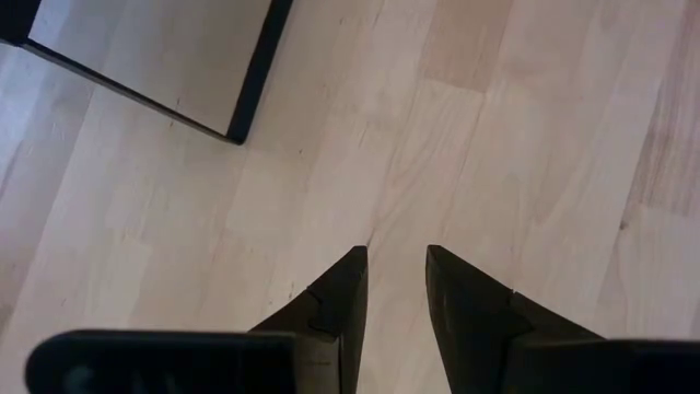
Q1. Depth difference? point <196, 242> vs. point <655, 208>.
A. 44 mm
B. 61 mm
A1. A. 44 mm

Q2. Can you tell me whether point <74, 48> or point <294, 261> is closer to the camera?
A. point <294, 261>
B. point <74, 48>
A2. A. point <294, 261>

Q3. Is point <253, 141> nearer than 500 mm to the camera or not?
A. No
B. Yes
A3. B. Yes

Q4. Work out how far point <249, 196> is from the camera's viewpoint.
A. 433 mm
B. 769 mm
C. 138 mm
D. 244 mm
A4. D. 244 mm

